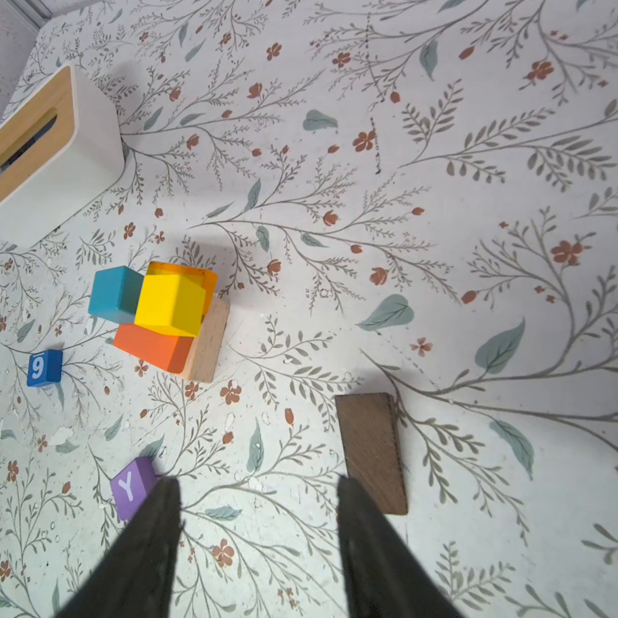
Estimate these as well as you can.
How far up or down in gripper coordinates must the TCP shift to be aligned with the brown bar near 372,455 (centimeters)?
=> Down 7.0 cm
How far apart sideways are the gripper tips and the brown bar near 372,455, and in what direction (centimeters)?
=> Right 6.4 cm
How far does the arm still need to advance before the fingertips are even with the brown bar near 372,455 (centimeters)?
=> 7.2 cm
